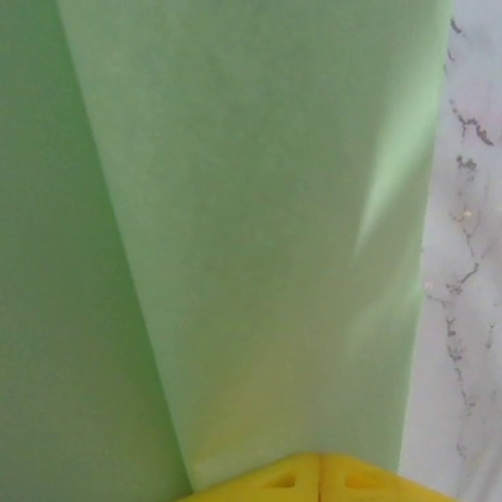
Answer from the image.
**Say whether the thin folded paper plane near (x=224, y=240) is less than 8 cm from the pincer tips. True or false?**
true

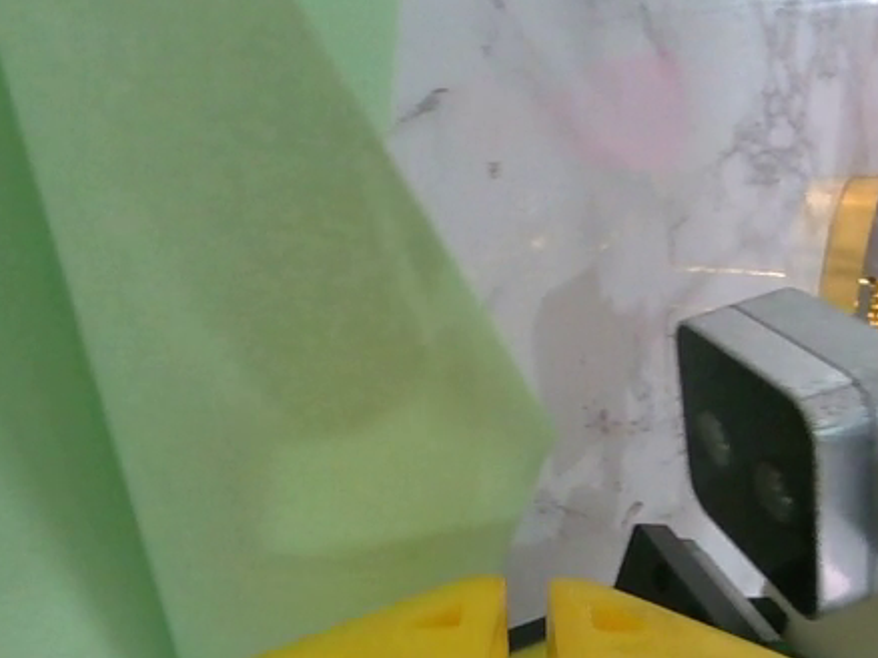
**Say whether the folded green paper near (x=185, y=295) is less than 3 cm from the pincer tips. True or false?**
false

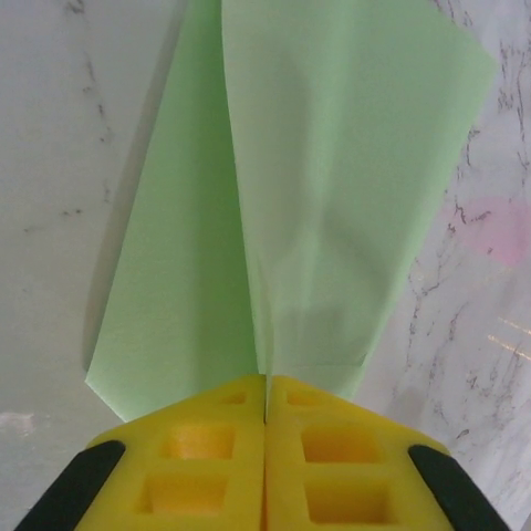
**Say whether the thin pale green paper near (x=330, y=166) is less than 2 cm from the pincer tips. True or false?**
false

